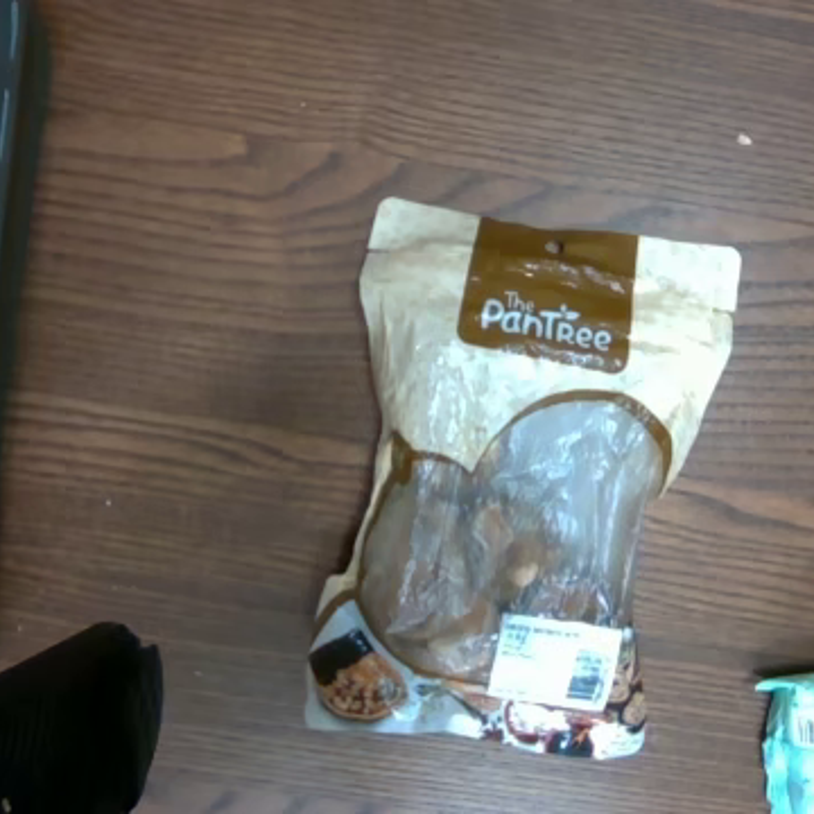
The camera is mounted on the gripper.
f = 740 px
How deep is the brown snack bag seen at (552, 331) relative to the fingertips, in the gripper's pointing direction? ~0.211 meters
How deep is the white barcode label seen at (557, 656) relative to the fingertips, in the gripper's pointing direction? ~0.150 meters
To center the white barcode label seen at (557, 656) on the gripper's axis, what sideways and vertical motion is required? right: 0.020 meters and down: 0.146 meters
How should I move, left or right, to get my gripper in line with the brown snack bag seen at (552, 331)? right
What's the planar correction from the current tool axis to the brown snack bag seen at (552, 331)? right: 0.019 meters and down: 0.030 meters
